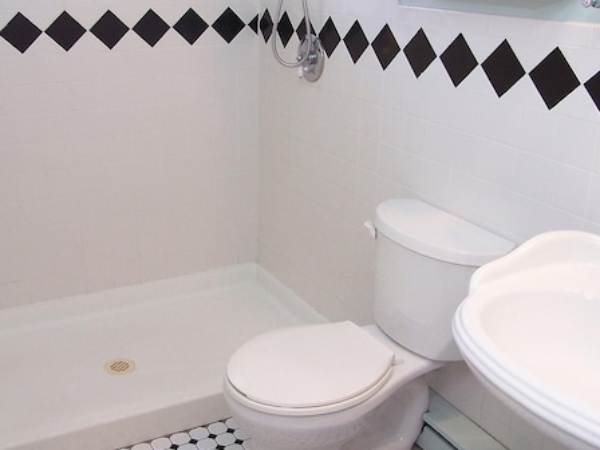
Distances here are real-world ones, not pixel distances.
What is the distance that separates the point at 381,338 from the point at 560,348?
26.2 inches

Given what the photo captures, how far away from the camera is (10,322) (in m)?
2.69

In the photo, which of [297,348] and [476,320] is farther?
[297,348]

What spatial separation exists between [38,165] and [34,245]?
1.00ft

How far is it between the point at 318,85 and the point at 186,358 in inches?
41.1

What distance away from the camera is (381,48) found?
2.10 m

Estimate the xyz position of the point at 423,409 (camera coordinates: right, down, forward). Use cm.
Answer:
(36, 53, 209)

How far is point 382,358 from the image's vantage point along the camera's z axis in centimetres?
183

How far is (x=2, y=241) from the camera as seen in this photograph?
2.61m

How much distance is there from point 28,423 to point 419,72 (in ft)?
4.98

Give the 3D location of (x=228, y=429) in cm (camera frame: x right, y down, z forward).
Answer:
(-22, 63, 228)

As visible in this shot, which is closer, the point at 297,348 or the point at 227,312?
the point at 297,348

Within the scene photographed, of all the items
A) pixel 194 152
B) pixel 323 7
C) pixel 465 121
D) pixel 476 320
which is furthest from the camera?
pixel 194 152

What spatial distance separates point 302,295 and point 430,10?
4.23ft

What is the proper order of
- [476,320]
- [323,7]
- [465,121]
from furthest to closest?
1. [323,7]
2. [465,121]
3. [476,320]

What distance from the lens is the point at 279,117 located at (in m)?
2.74

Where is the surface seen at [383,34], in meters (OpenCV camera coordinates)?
(0.24, -0.56, 2.08)

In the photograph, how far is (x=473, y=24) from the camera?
69.2 inches

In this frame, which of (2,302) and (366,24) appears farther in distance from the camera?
(2,302)

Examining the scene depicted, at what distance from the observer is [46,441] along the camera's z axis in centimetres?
209

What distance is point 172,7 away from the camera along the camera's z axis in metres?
2.59

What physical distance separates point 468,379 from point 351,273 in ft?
1.92

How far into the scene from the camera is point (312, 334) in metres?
1.92
